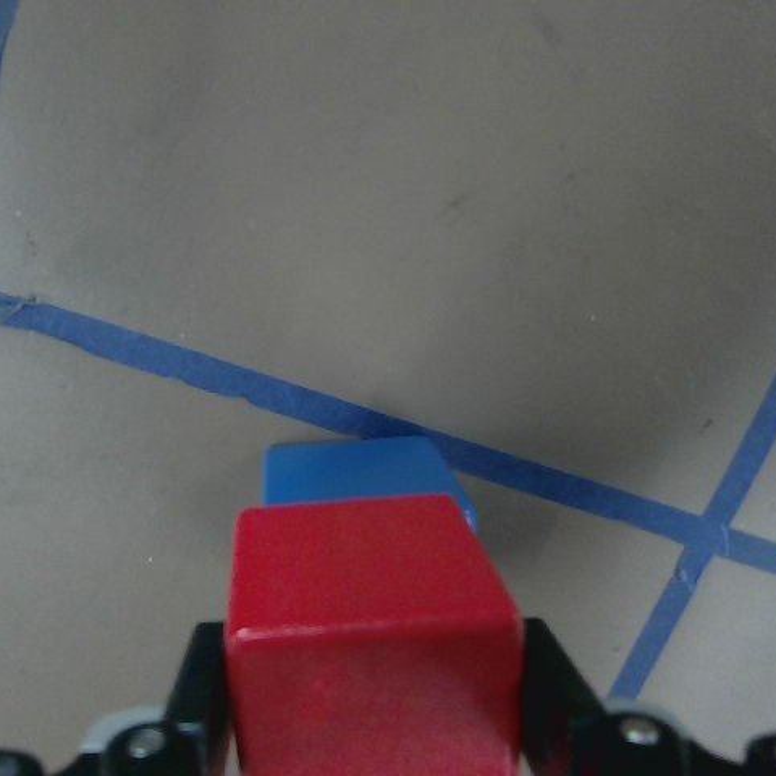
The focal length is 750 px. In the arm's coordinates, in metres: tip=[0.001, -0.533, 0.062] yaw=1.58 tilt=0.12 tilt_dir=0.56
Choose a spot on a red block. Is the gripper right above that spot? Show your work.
Red block: pixel (375, 631)
Where the gripper would land: (367, 658)
Error right in the image ≈ -0.002 m
Error up in the image ≈ 0.023 m
Image right, in the arm's axes = (cos(yaw), sin(yaw)) = (cos(1.58), sin(1.58)) = (-0.009, 1.000)
Image up, in the arm's axes = (-sin(yaw), cos(yaw)) = (-1.000, -0.009)
Move = error right × image right + error up × image up = -0.002 × (-0.009, 1.000) + 0.023 × (-1.000, -0.009) = (-0.023, -0.002) m
Goal = tip + move = (0.001, -0.533) + (-0.023, -0.002) = (-0.022, -0.535) m
Length of the move = √((-0.023)² + (-0.002)²) = 0.023 m
Lined up (within 0.02 m)? 0.023 ≥ 0.02, so no
